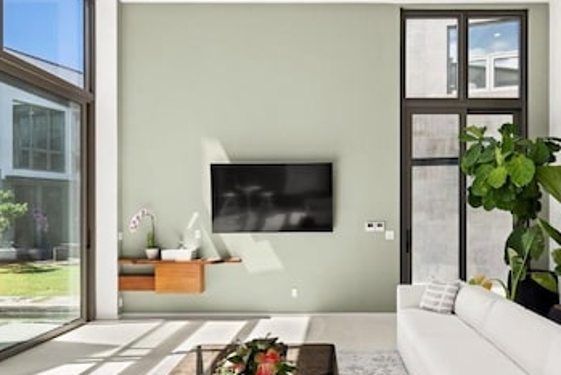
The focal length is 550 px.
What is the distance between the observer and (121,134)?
20.8 feet

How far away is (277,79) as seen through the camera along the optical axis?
6.20 meters

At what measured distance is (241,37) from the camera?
6.24 meters

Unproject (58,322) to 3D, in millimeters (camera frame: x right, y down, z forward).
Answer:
(-2140, 1305, 5527)

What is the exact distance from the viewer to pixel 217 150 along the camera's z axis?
20.5 feet

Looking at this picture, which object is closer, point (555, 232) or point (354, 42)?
point (555, 232)

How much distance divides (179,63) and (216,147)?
3.42 ft

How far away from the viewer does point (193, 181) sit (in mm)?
6268

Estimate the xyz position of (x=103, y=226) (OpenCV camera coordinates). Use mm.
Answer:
(-1908, 413, 6123)

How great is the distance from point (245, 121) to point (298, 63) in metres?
0.89

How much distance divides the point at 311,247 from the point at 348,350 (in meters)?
1.69

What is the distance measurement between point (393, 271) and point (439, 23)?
2.90 m

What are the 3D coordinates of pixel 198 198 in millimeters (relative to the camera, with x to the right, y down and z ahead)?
(-911, 121, 6262)

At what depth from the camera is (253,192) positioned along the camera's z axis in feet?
20.1

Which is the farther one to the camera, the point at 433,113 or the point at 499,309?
the point at 433,113

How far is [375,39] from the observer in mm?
6127

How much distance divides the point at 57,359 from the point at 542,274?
14.4 ft

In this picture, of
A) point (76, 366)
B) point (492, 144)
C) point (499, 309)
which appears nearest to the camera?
point (499, 309)

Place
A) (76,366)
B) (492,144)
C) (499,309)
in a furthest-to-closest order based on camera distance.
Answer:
(492,144), (76,366), (499,309)

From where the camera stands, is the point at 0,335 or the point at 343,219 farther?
the point at 343,219

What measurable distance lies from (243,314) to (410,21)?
12.6 feet

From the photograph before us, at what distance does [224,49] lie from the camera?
20.5ft

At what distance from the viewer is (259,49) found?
20.4 feet
